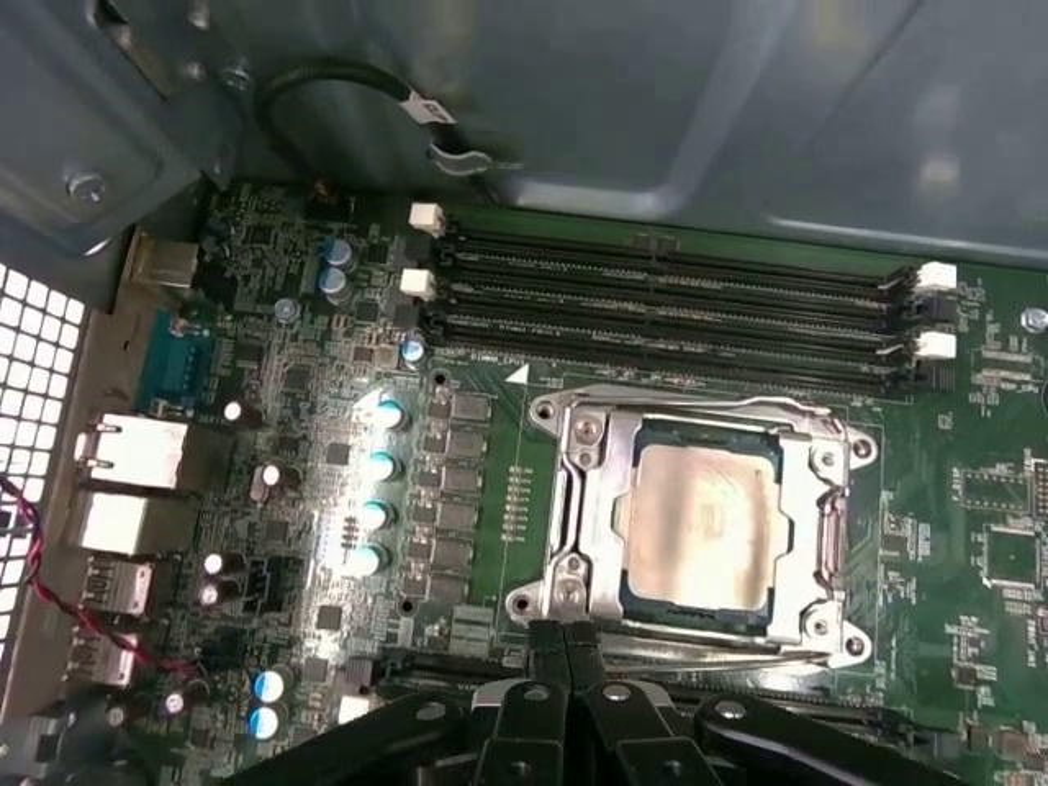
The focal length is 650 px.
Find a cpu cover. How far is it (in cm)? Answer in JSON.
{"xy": [595, 492], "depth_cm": 18.3}
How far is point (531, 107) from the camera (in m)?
0.161
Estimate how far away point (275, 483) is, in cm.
17.8
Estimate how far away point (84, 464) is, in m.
0.160
